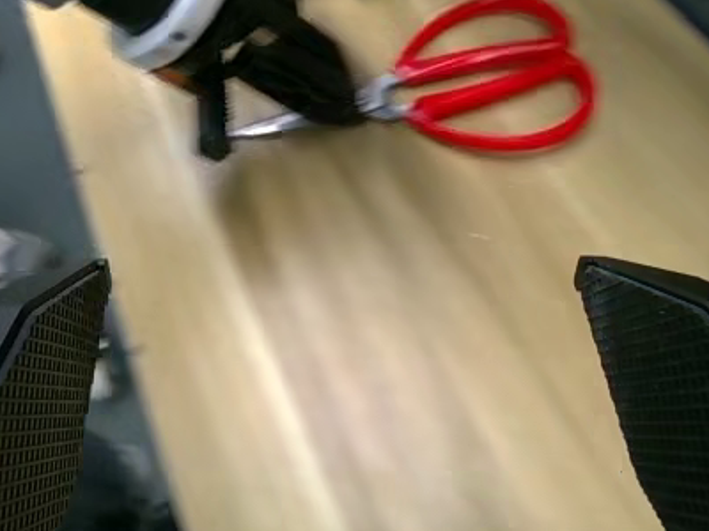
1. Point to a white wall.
I can't answer that: there isn't a white wall in the photo.
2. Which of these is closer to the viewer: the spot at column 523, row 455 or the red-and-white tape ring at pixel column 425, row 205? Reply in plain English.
I don't see the red-and-white tape ring anywhere in the frame.
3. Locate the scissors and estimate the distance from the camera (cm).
column 495, row 84, 31.7 cm
